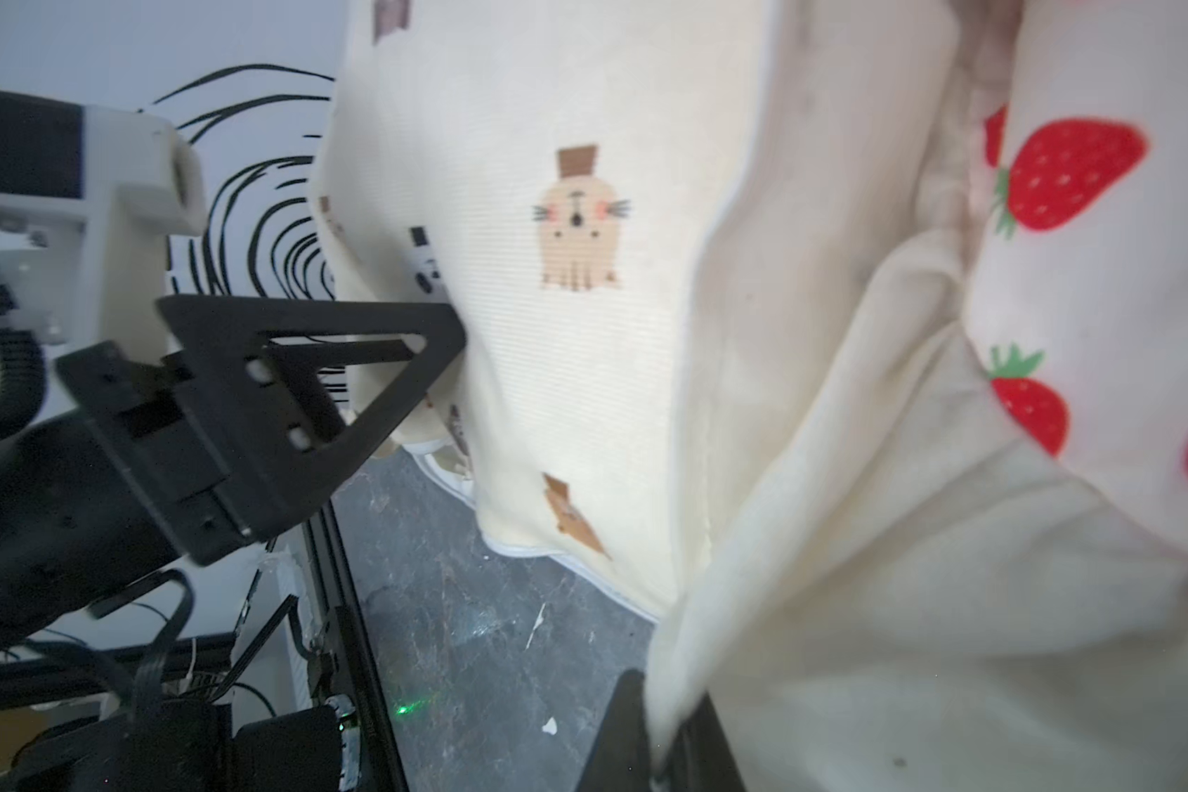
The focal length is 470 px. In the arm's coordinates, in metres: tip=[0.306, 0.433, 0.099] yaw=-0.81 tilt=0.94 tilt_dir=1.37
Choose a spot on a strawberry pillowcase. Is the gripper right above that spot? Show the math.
Strawberry pillowcase: at (1156, 320)
Going straight down, the gripper lands at: (819, 634)
Offset right in the image ≈ 0.083 m
Offset up in the image ≈ 0.059 m
Image right, in the arm's axes = (cos(yaw), sin(yaw)) = (cos(-0.81), sin(-0.81)) = (0.689, -0.724)
Image up, in the arm's axes = (-sin(yaw), cos(yaw)) = (0.724, 0.689)
Move = offset right × image right + offset up × image up = 0.083 × (0.689, -0.724) + 0.059 × (0.724, 0.689) = (0.100, -0.019) m
Goal = tip + move = (0.306, 0.433) + (0.100, -0.019) = (0.406, 0.414) m
Length of the move = √(0.100² + (-0.019)²) = 0.102 m
Lined up (within 0.02 m)? 0.102 ≥ 0.02, so no
